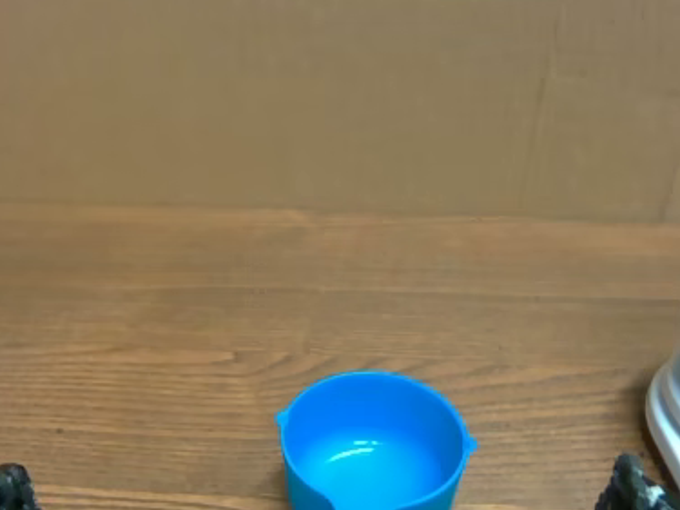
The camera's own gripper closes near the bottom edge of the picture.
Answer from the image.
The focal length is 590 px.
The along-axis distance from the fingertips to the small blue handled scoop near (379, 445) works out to 17.9 centimeters.
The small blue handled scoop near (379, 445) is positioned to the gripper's right.
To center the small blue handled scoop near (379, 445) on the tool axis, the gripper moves 3.0 centimeters to the right and 14.4 centimeters down.
